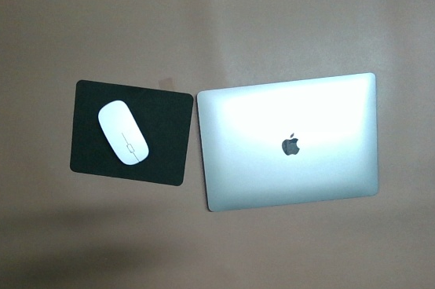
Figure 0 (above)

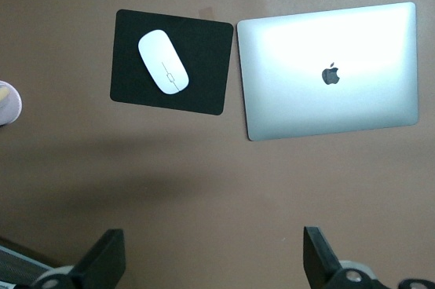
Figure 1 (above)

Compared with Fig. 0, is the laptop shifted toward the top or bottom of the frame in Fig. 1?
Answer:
top
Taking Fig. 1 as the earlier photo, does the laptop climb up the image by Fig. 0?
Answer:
no
